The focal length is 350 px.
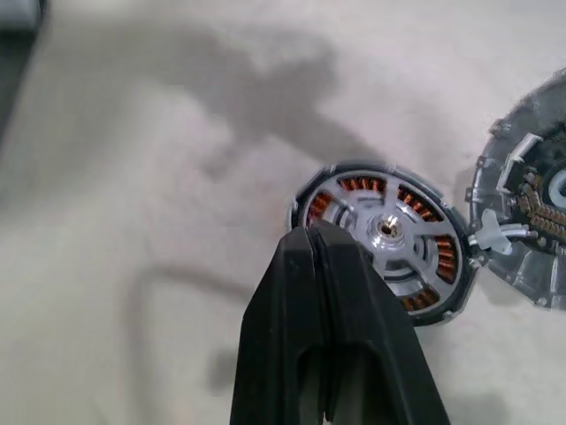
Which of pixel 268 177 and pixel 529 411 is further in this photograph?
pixel 268 177

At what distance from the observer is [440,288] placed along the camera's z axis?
0.158 meters

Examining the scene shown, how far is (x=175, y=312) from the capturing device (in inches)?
6.51

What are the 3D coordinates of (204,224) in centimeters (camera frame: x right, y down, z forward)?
(-4.2, 0.7, 19.5)

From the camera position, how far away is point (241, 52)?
29.1 cm

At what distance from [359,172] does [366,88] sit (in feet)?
0.467

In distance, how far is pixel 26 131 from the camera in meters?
0.215

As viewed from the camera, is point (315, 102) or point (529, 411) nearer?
point (529, 411)

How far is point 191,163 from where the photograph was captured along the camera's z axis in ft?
0.716

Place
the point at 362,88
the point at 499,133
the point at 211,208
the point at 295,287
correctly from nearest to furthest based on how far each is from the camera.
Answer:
the point at 295,287 → the point at 499,133 → the point at 211,208 → the point at 362,88

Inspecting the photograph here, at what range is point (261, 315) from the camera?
0.064 metres

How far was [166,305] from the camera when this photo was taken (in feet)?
0.547

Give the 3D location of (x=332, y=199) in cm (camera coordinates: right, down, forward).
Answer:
(2.6, -0.6, 17.6)

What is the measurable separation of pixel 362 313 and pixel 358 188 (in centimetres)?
12.5

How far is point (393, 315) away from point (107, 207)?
176 mm

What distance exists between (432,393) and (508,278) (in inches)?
4.62

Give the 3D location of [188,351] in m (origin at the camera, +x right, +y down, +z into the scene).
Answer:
(-0.041, 0.063, 0.157)

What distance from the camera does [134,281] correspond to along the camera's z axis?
0.563ft

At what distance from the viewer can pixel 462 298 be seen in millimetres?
156

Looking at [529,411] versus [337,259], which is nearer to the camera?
[337,259]

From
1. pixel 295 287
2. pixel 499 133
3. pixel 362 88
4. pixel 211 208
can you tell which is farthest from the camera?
pixel 362 88

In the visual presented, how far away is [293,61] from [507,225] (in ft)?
0.717

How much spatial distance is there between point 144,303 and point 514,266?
0.166 m
